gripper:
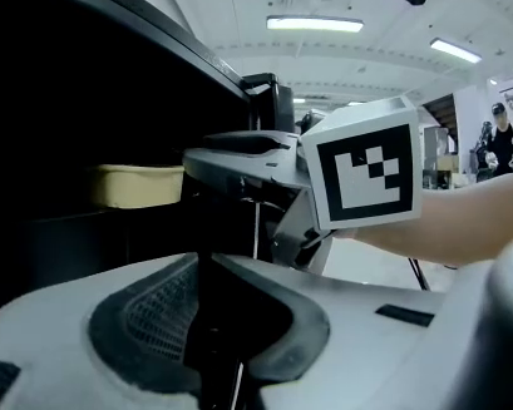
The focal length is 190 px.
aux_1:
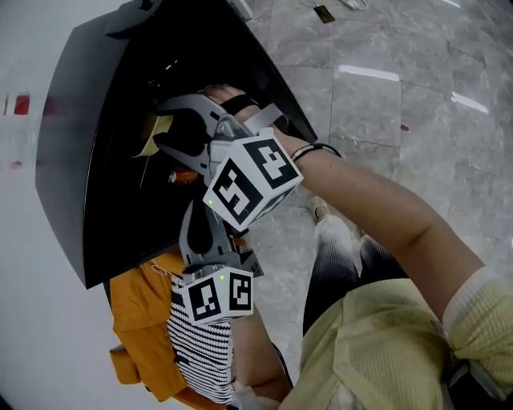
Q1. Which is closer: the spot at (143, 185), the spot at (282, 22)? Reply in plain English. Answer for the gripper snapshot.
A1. The closer one is the spot at (143, 185).

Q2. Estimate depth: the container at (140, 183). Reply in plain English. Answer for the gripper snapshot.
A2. Approximately 171 mm.

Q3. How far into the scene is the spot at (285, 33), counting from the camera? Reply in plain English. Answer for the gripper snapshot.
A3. That's 2239 mm.

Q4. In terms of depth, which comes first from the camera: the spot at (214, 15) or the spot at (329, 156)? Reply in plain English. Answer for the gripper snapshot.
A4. The spot at (329, 156) is closer.

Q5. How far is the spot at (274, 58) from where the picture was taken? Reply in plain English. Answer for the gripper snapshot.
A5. That's 2827 mm.

